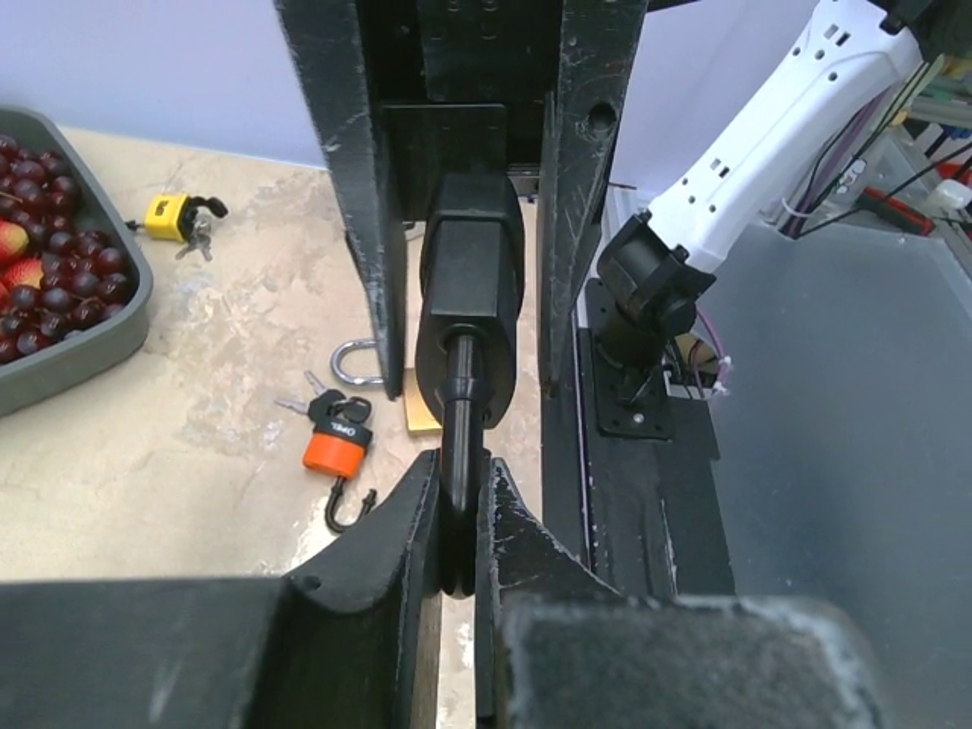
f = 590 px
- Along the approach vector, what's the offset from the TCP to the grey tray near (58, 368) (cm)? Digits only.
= 21.5
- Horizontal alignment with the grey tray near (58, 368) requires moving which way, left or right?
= left
